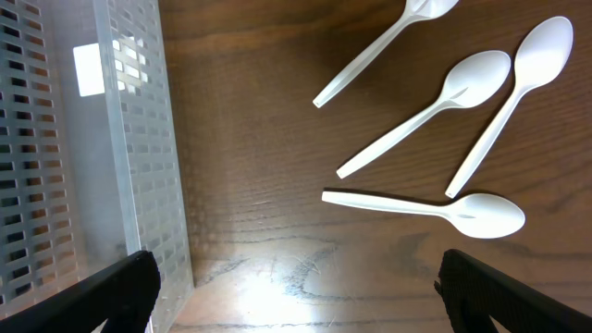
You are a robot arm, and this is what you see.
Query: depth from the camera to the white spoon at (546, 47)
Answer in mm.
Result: 236 millimeters
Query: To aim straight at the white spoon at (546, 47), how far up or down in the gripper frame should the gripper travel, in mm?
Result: Up: 58 millimeters
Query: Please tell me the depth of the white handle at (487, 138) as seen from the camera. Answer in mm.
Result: 244 millimeters
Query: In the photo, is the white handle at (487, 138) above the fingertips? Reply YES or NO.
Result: YES
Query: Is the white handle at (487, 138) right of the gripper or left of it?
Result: Right
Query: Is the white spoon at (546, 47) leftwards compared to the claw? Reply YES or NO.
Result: NO
